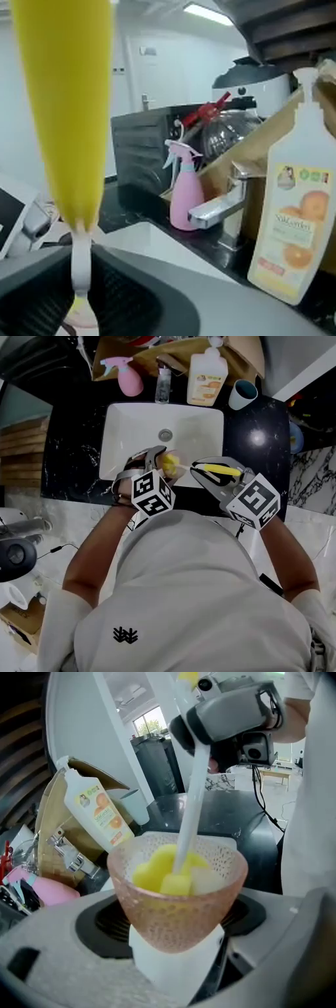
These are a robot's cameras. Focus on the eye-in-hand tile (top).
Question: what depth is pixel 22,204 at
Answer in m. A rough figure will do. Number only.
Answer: 0.12

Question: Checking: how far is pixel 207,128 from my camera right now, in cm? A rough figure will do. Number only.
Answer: 74

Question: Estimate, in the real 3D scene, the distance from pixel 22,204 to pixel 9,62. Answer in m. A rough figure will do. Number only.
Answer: 2.41

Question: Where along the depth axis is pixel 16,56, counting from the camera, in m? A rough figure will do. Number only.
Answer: 1.50

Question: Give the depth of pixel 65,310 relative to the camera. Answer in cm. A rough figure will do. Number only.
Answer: 8

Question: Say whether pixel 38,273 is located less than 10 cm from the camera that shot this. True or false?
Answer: true

